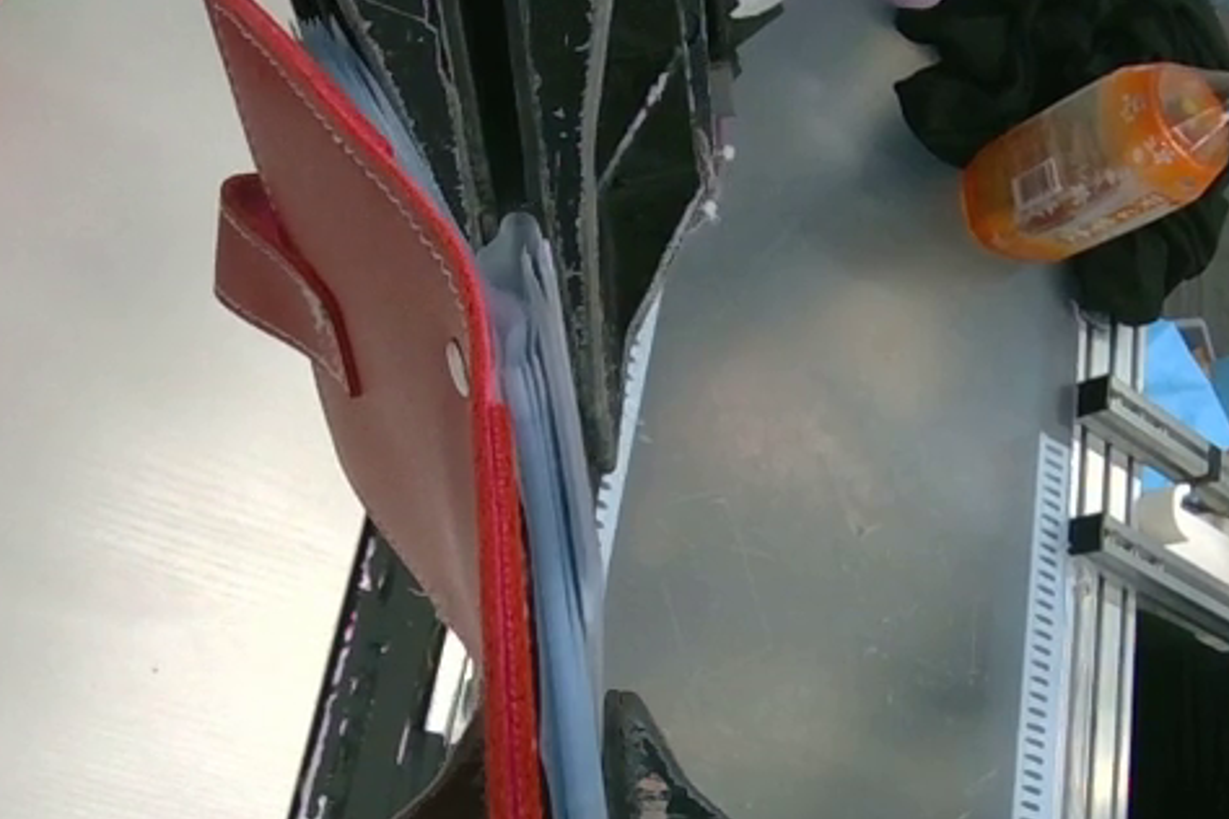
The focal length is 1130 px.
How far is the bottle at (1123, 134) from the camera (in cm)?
72.5
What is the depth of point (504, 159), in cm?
14.5
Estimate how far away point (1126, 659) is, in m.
0.821
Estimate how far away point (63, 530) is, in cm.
44.6
